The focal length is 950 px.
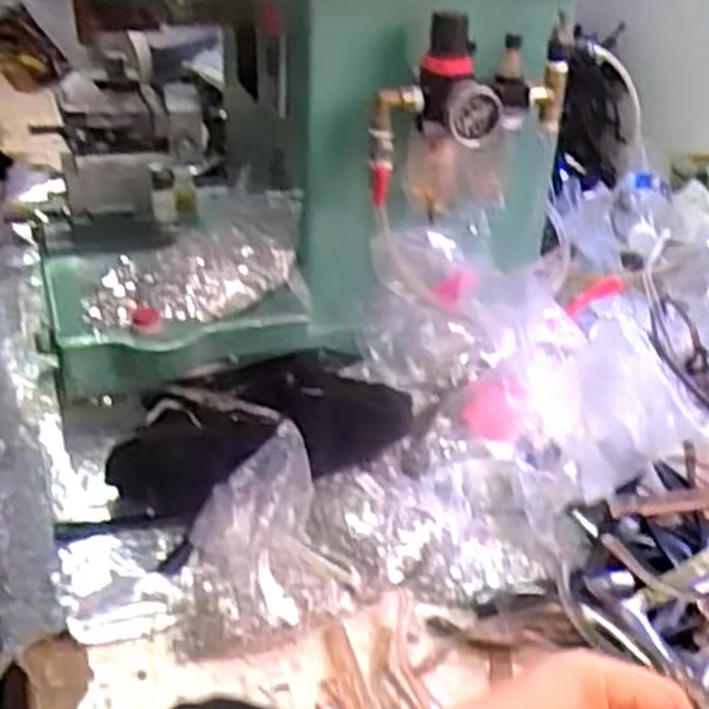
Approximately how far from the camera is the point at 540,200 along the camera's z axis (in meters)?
0.77

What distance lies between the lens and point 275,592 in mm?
563

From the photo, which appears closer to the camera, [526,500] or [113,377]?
[526,500]

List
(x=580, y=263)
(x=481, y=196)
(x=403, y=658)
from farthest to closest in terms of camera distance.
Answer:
(x=580, y=263) > (x=481, y=196) > (x=403, y=658)

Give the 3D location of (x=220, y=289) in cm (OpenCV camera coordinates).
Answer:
(-10.3, -5.0, 74.4)

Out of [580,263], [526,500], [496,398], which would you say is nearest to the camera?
[526,500]

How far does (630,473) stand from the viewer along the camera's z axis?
1.988 ft

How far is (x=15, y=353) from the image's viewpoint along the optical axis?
79.3cm

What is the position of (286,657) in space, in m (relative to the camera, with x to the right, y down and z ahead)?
(-0.040, 0.177, 0.553)

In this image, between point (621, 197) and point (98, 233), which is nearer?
point (98, 233)

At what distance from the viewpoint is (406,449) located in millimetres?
699

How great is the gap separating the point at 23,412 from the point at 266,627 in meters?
0.29

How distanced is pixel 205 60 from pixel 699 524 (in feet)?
2.40

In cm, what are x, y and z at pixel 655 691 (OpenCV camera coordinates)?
(13.0, 14.6, 39.9)

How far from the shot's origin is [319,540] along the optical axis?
614 millimetres

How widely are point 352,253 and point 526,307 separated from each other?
161mm

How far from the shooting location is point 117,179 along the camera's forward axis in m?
0.84

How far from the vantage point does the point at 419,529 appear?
62.5 centimetres

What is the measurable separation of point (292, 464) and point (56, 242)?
1.159 feet

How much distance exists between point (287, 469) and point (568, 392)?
23.3 cm

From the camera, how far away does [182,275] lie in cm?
74.6

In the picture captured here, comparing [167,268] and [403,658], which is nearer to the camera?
[403,658]

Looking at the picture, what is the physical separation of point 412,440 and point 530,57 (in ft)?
0.98
